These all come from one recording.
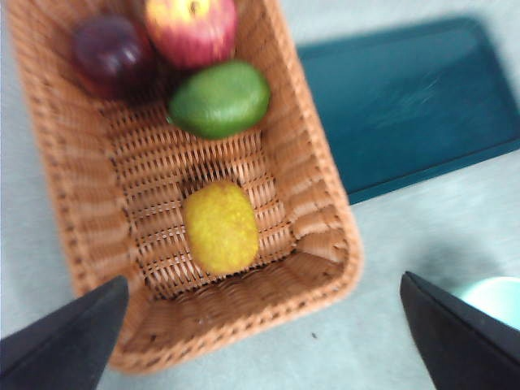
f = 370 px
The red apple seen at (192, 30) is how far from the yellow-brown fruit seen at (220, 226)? That's roughly 5.6 inches.
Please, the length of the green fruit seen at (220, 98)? Somewhere around 3.2 inches.
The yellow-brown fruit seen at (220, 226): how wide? It measures about 2.1 inches.
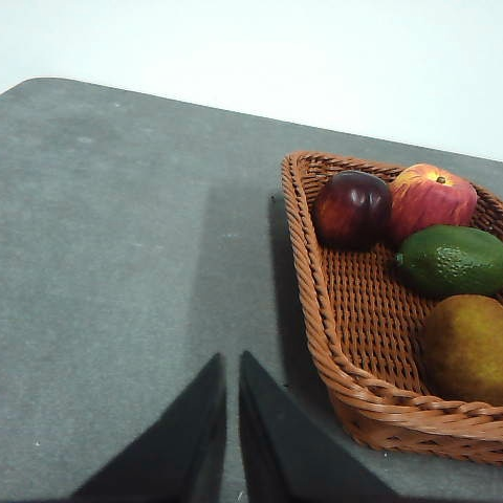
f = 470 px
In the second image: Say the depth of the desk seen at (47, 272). The camera is 12.4 inches from the desk seen at (47, 272).
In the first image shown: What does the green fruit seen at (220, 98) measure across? Around 2.1 inches, I'd say.
